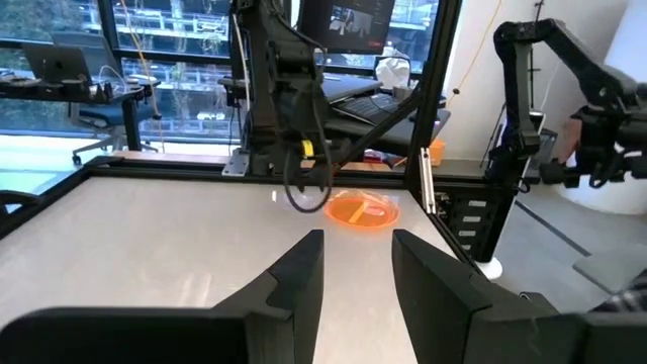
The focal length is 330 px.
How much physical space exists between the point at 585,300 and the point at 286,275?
8.100 ft

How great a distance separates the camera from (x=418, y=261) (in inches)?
3.22

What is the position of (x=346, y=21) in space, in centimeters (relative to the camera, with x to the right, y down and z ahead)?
(6.7, -55.7, 110.8)

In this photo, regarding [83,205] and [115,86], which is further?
[115,86]

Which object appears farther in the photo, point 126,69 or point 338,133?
point 126,69

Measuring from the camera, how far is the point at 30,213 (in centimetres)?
53.6

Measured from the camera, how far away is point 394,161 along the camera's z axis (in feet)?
3.17

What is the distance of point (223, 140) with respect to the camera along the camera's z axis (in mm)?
3308

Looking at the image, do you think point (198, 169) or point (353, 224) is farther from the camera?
point (198, 169)

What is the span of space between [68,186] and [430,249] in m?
0.75

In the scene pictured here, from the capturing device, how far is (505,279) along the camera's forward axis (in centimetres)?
200.8

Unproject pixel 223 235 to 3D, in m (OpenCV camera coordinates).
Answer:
(-0.172, 0.083, 0.550)

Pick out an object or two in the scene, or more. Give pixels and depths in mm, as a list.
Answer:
- orange plate (361, 211): 661 mm

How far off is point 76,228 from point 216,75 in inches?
111.91

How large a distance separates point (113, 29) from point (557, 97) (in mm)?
4266

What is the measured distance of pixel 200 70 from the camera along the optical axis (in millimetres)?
3023

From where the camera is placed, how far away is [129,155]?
786 millimetres

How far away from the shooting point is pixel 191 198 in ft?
2.12
